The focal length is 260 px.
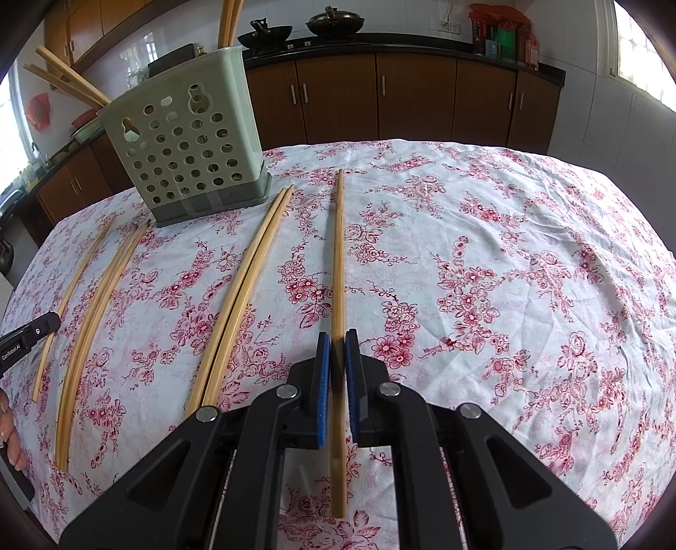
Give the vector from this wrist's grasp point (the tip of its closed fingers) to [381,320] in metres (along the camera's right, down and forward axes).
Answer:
(0.022, -0.012, 0.007)

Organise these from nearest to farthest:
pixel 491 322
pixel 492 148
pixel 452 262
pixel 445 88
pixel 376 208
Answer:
1. pixel 491 322
2. pixel 452 262
3. pixel 376 208
4. pixel 492 148
5. pixel 445 88

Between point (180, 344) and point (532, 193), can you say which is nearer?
point (180, 344)

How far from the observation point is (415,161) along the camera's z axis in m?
0.255

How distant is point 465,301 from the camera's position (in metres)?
0.138

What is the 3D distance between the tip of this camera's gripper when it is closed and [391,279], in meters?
0.052

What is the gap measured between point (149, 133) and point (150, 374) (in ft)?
0.588

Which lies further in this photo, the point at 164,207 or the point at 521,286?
the point at 164,207

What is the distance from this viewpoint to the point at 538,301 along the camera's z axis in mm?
130

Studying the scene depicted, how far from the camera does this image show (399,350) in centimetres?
12.4

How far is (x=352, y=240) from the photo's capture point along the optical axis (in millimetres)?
180

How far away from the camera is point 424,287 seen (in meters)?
0.147

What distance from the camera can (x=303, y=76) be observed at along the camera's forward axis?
95.6 cm

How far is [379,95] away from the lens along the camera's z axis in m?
1.034

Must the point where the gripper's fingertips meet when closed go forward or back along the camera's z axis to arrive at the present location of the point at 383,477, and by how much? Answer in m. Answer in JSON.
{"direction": "back", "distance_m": 0.045}

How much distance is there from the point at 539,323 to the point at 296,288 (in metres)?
0.151

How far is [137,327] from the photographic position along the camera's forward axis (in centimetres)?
14.2

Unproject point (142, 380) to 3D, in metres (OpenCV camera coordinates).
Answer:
(-0.119, 0.065, 0.117)

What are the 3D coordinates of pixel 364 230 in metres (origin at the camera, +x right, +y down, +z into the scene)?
(0.020, -0.032, 0.186)

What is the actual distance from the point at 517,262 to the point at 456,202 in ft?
0.256

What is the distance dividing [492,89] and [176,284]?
1.538 meters

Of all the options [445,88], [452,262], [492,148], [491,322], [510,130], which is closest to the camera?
[491,322]

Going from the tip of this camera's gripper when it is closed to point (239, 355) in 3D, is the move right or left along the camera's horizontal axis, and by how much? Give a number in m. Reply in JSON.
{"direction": "left", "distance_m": 0.053}

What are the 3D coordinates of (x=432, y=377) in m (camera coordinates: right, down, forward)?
(0.046, 0.049, 0.112)

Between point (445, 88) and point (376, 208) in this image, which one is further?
point (445, 88)

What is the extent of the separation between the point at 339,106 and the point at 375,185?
1131mm

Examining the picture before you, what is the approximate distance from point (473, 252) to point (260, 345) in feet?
0.490
